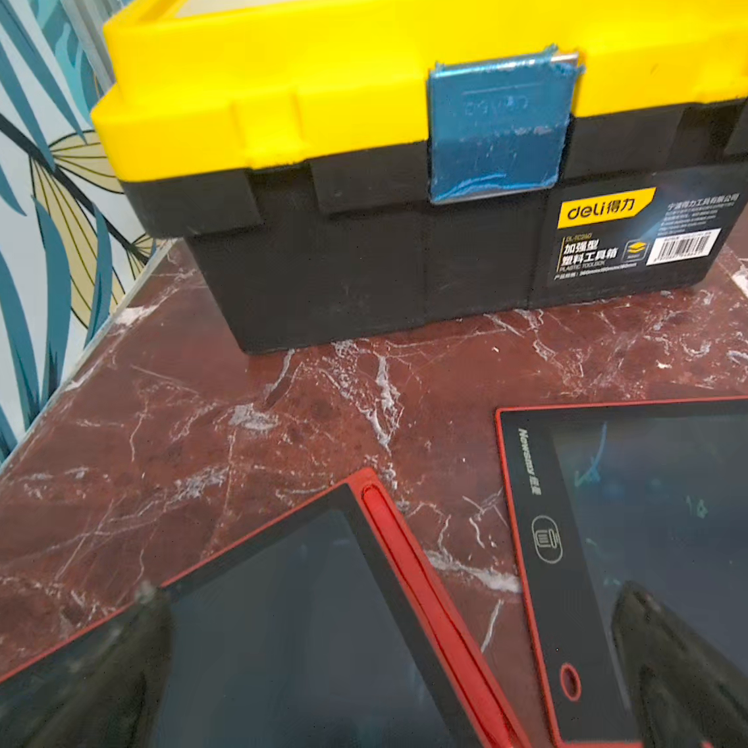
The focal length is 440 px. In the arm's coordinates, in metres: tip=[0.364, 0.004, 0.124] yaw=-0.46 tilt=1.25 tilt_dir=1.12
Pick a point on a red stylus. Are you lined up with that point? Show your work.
Red stylus: pixel (432, 605)
Going straight down, the gripper lands at: (403, 698)
Offset right in the picture ≈ 0.014 m
Offset up in the picture ≈ 0.030 m
Picture right, in the arm's axes = (cos(yaw), sin(yaw)) = (cos(-0.46), sin(-0.46)) = (0.896, -0.444)
Picture up, in the arm's axes = (-sin(yaw), cos(yaw)) = (0.444, 0.896)
Move = offset right * picture right + offset up * picture up = 0.014 * (0.896, -0.444) + 0.030 * (0.444, 0.896) = (0.026, 0.021) m
Goal = tip + move = (0.364, 0.004) + (0.026, 0.021) = (0.390, 0.025) m
Length of the move = sqrt(0.026^2 + 0.021^2) = 0.033 m
Lined up (within 0.02 m)? 0.033 >= 0.02, so no
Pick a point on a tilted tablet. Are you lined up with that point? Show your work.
Tilted tablet: pixel (280, 642)
Going straight down, the gripper lands at: (403, 698)
Offset right in the picture ≈ -0.052 m
Offset up in the picture ≈ 0.019 m
Picture right, in the arm's axes = (cos(yaw), sin(yaw)) = (cos(-0.46), sin(-0.46)) = (0.896, -0.444)
Picture up, in the arm's axes = (-sin(yaw), cos(yaw)) = (0.444, 0.896)
Move = offset right * picture right + offset up * picture up = -0.052 * (0.896, -0.444) + 0.019 * (0.444, 0.896) = (-0.038, 0.040) m
Goal = tip + move = (0.364, 0.004) + (-0.038, 0.040) = (0.326, 0.044) m
Length of the move = sqrt((-0.038)^2 + 0.040^2) = 0.055 m
Lined up (within 0.02 m)? 0.055 >= 0.02, so no
